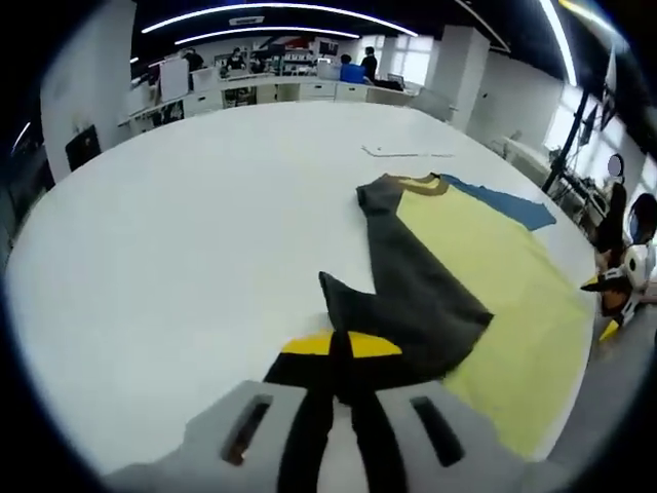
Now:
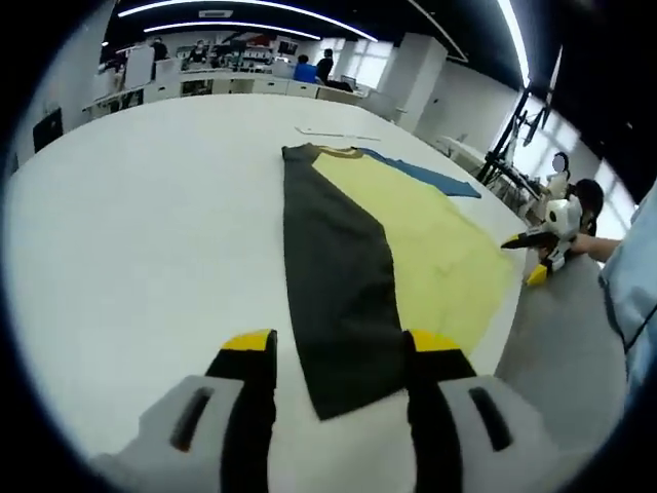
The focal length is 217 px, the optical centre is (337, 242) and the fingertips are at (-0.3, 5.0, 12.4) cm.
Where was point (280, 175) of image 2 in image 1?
[361, 228]
